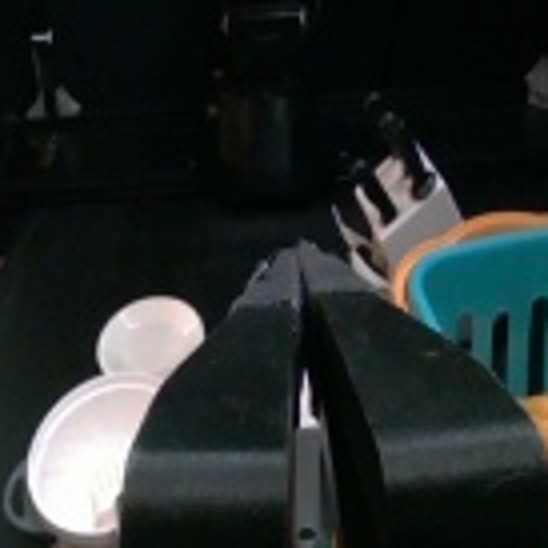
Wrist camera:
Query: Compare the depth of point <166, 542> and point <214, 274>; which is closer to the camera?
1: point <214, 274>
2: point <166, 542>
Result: 2
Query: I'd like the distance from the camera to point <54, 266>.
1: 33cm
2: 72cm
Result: 2
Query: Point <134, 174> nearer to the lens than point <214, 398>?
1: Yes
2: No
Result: 2
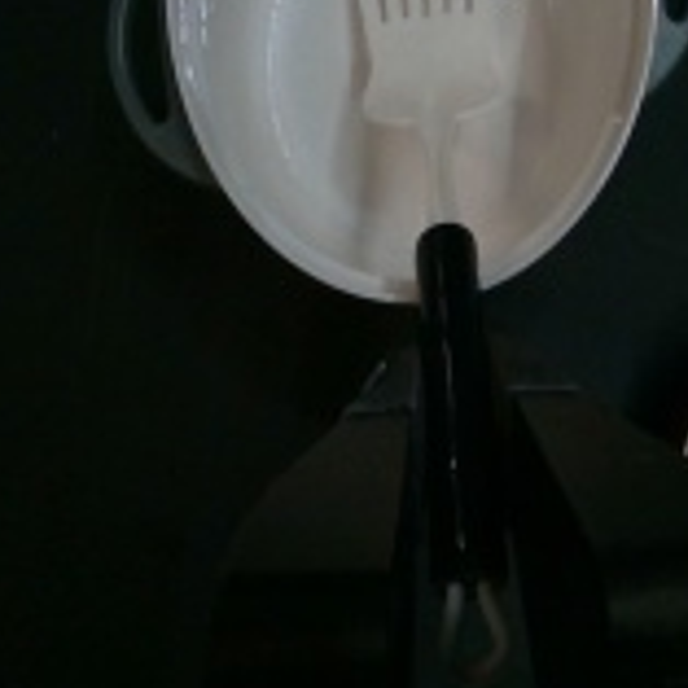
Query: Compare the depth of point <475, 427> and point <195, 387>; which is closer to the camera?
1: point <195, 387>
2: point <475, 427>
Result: 2
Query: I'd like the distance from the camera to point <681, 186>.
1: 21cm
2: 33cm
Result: 1
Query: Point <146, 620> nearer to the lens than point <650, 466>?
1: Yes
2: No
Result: 2
